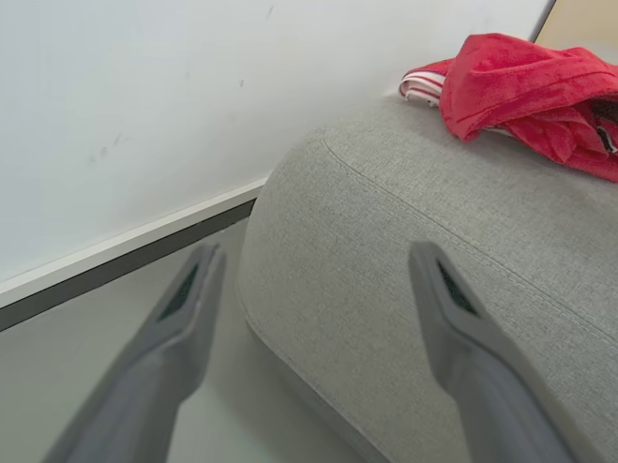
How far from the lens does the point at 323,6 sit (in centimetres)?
65.7

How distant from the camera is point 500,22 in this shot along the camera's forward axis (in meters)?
1.223

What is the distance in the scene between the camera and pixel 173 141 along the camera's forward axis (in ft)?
1.938

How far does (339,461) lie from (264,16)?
1.828ft

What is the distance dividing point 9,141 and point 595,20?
1.477m

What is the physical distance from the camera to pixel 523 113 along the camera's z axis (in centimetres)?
35.7

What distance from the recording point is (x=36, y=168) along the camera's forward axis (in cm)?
46.7

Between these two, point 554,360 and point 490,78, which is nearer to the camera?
point 554,360

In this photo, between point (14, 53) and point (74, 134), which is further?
point (74, 134)

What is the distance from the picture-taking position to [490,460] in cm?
6.8

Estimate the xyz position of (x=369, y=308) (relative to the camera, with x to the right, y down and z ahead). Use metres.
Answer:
(0.051, 0.064, 0.382)

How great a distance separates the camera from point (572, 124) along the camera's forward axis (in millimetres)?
364

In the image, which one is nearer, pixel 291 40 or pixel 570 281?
pixel 570 281

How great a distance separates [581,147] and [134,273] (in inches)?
22.71

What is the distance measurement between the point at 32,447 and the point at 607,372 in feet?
1.707

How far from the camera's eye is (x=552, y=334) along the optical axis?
1.023 ft

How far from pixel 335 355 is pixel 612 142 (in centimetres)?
29.6

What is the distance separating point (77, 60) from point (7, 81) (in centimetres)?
6.7

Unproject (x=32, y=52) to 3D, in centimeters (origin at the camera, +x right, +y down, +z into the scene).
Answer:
(-25.0, -16.2, 40.1)

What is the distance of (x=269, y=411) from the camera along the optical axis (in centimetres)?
55.9

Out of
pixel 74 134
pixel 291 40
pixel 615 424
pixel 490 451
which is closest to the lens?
pixel 490 451

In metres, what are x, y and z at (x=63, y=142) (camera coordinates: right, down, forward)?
(-0.259, -0.094, 0.475)

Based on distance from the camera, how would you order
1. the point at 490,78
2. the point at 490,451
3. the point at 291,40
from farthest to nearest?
the point at 291,40
the point at 490,78
the point at 490,451
